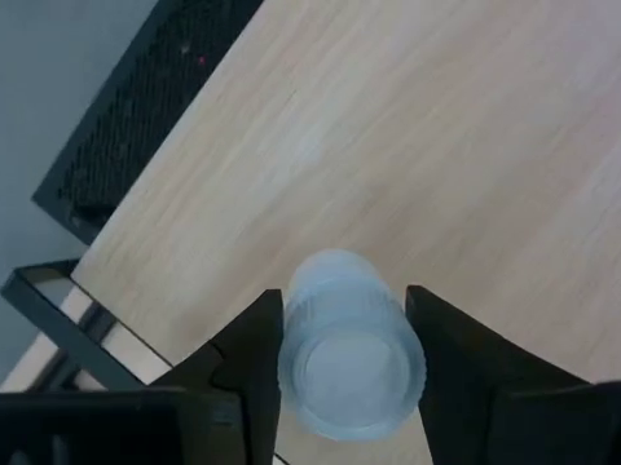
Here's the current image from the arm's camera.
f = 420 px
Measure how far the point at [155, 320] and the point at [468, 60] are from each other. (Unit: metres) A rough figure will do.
0.16 m
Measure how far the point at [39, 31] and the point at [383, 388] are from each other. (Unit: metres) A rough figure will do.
1.07 m
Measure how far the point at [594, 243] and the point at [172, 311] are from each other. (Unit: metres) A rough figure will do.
0.16 m
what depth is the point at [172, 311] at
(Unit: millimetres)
168 mm
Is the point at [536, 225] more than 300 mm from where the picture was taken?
no
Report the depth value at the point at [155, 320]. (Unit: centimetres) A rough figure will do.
17 cm
